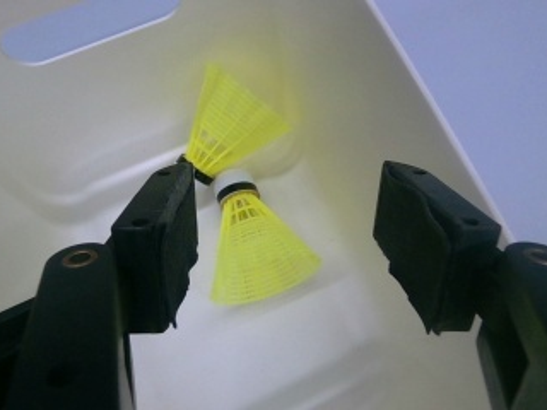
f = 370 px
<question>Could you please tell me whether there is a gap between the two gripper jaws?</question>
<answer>Yes, the two jaws are apart.</answer>
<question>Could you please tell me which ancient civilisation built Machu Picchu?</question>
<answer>The Inca</answer>
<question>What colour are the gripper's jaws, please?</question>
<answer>The gripper's jaws are black.</answer>
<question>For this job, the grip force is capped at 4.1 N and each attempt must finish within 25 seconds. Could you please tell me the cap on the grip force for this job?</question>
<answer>The grip force is capped at 4.1 N.</answer>
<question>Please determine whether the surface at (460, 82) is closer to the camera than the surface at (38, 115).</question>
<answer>Nope</answer>
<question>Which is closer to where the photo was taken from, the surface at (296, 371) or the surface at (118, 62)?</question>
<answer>The surface at (118, 62)</answer>
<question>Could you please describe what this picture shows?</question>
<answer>Two yellow shuttlecocks lie in a white plastic bin, seen between the open jaws of a gripper.</answer>
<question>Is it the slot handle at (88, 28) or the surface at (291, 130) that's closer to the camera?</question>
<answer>The slot handle at (88, 28)</answer>
